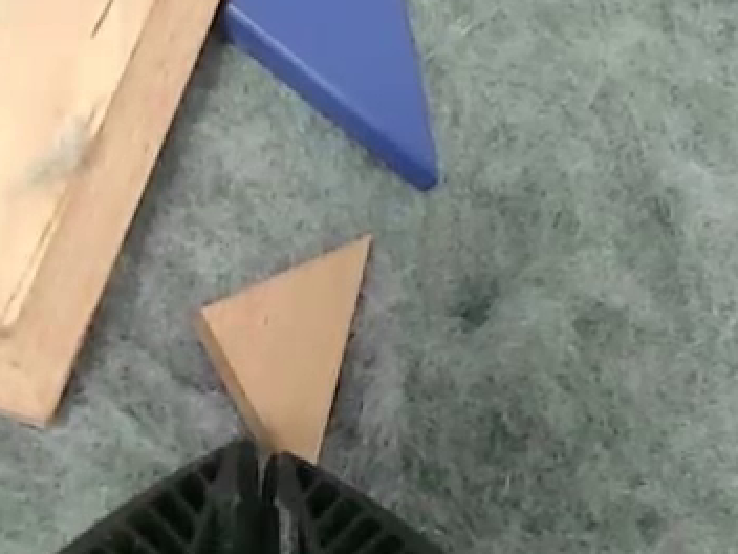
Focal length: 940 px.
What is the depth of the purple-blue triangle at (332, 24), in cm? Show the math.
Real size ≈ 3.3 cm
Endpoints: (234, 43), (407, 10)
Apparent size = √((407 - 234)² + (43 - 10)²) = 176 px
Depth = focal length · real size / apparent size = 940 · 3.3 / 176 = 17.6 cm
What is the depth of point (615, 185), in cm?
19.0
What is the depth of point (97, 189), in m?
0.148
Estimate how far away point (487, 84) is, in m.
0.185
